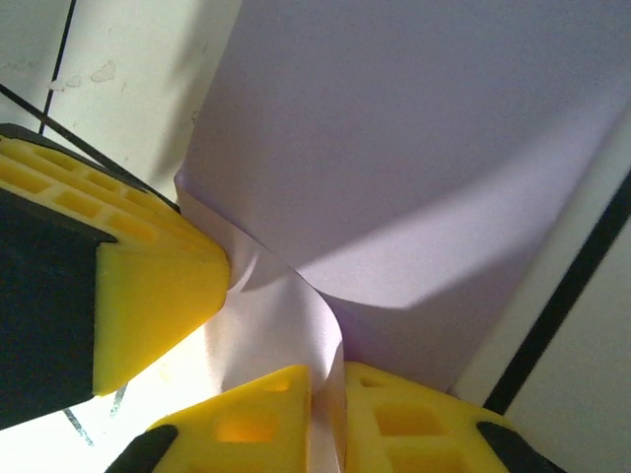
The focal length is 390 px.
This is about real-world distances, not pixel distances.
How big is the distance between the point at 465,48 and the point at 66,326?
0.098 metres

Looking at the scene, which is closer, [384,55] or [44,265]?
[44,265]

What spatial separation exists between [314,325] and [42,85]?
0.166 meters

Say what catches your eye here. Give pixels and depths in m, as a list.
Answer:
- paper (414, 148): 0.087 m

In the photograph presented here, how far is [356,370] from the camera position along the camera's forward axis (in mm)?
84

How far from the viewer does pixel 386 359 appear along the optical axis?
0.089 m

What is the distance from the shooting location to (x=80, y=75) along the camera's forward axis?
0.155m

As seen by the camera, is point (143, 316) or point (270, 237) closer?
point (143, 316)

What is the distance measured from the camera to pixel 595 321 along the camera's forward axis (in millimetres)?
70

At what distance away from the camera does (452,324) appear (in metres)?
0.082

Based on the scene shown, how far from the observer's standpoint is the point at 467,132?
0.081 meters

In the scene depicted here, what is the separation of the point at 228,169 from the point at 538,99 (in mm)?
80

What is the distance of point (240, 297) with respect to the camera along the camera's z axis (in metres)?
0.111

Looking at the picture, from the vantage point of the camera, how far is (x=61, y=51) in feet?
0.533

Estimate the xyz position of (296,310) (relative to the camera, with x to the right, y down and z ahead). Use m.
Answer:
(-0.005, 0.018, 0.101)

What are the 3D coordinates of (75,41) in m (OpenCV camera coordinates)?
(-0.097, -0.081, 0.157)

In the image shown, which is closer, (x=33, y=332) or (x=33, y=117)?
(x=33, y=332)

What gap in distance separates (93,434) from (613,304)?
0.566 ft
